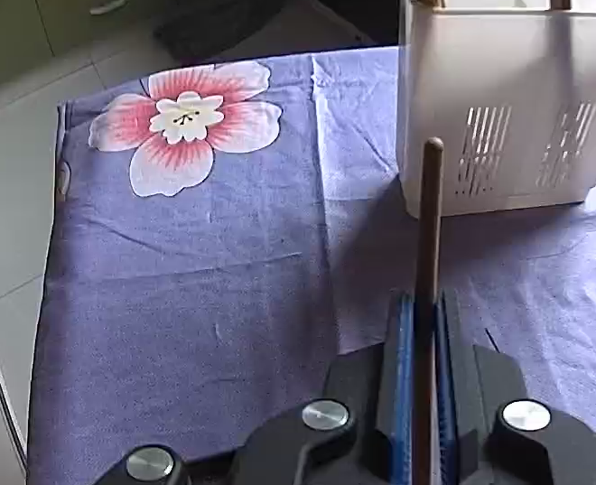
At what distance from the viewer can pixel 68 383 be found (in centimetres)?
30.8

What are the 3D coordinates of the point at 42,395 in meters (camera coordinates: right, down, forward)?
(-0.158, 0.094, 0.305)

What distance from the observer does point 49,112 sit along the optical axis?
163.7cm

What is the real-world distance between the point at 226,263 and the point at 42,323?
13.4cm

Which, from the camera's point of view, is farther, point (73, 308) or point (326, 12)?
point (326, 12)

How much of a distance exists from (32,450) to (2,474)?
0.91 meters

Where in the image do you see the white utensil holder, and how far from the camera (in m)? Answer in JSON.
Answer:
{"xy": [516, 114], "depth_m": 0.280}

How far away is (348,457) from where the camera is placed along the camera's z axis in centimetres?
8.1

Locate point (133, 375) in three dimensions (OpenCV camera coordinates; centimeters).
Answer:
(-9.8, 7.8, 30.9)

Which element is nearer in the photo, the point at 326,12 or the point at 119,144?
the point at 119,144

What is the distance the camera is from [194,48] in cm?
175.5

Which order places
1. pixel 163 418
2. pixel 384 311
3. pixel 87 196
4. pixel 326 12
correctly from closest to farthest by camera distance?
pixel 163 418, pixel 384 311, pixel 87 196, pixel 326 12

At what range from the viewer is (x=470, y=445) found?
0.08 meters

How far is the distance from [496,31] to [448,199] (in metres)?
0.13

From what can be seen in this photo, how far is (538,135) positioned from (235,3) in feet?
5.92

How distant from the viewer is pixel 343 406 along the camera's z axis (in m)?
0.09

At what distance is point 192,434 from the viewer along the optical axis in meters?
0.28

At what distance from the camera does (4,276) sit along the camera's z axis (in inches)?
49.98

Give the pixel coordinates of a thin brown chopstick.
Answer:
(426,376)

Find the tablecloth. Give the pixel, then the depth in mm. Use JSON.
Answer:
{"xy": [209, 285], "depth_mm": 342}
